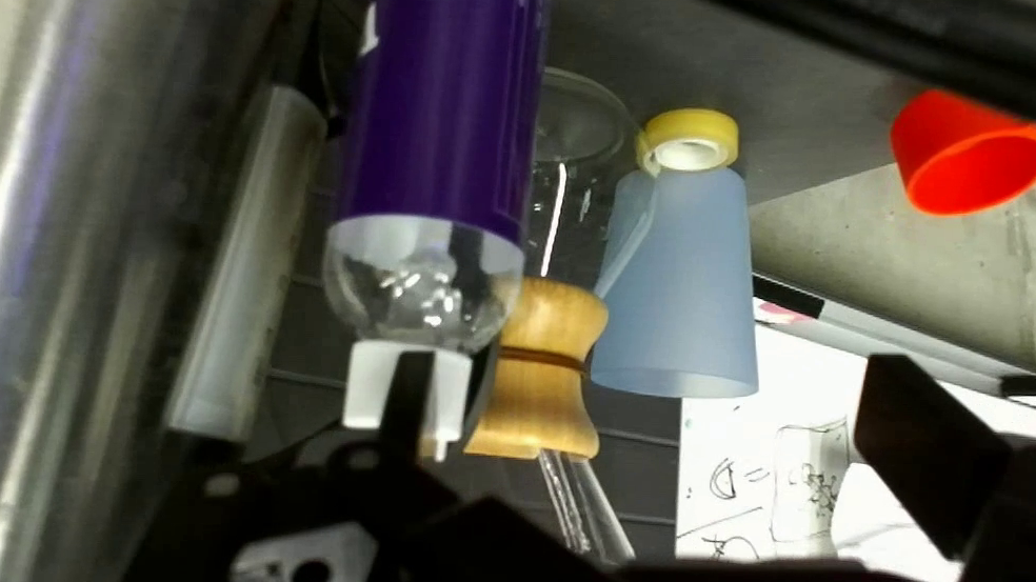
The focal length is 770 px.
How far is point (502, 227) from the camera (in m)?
0.172
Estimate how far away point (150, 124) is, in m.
0.205
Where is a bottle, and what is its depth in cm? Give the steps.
Location: (425, 260)
Opposite edges: (344, 166), (527, 192)
Apparent span = √((527 - 344)² + (192 - 166)²) = 185 px
Real span ≈ 4.2 cm
Distance from the camera = focal length × real span / apparent span = 770 × 4.2 / 185 = 17.5 cm
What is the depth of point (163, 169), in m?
0.205
